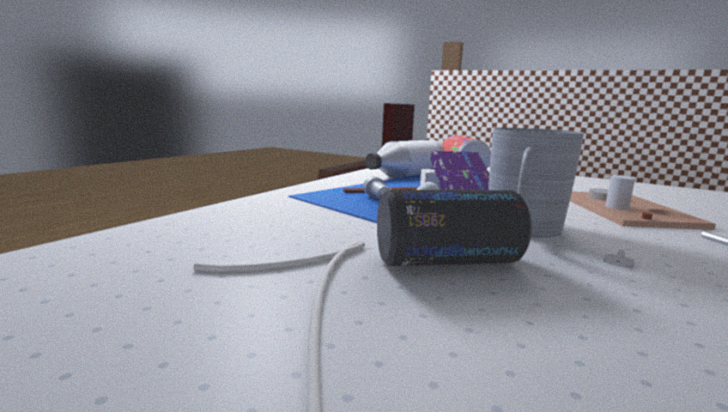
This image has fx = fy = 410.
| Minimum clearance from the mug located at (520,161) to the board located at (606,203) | 8.8 centimetres |
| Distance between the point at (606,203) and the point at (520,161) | 22.9 centimetres |
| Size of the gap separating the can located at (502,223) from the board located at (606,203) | 21.8 centimetres |
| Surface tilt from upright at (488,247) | 15° |
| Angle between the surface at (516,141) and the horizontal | 89° |
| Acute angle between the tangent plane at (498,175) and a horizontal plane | 87° |
